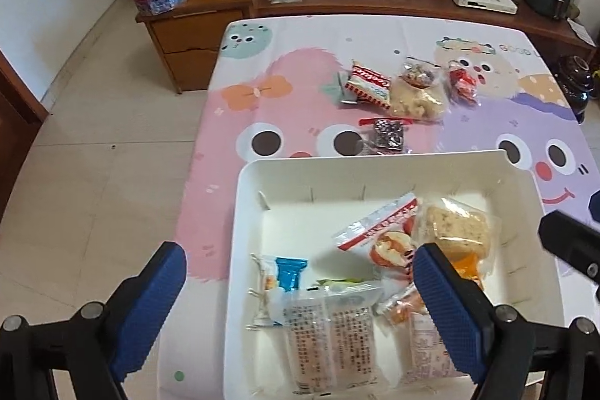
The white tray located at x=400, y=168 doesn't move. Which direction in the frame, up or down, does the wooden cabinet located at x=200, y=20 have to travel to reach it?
down

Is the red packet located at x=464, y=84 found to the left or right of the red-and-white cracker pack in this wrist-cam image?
right

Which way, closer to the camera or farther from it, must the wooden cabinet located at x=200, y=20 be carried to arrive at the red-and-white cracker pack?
closer

